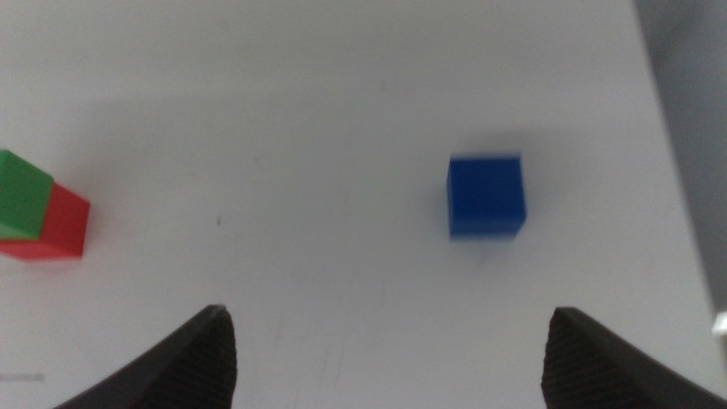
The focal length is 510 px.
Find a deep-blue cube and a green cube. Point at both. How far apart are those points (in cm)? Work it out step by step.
Deep-blue cube: pixel (485, 194), depth ≈ 36.3 cm
Green cube: pixel (26, 182), depth ≈ 36.4 cm
Difference across the image ≈ 32.4 cm
Depth difference = 36.4 - 36.3 = 0.1 cm
Total distance = sqrt(difference across the image^2 + depth difference^2) = sqrt(32.4^2 + 0.1^2) = 32.4 cm
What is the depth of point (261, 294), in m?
0.406
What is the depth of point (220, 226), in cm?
43.1
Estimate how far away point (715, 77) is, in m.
0.560
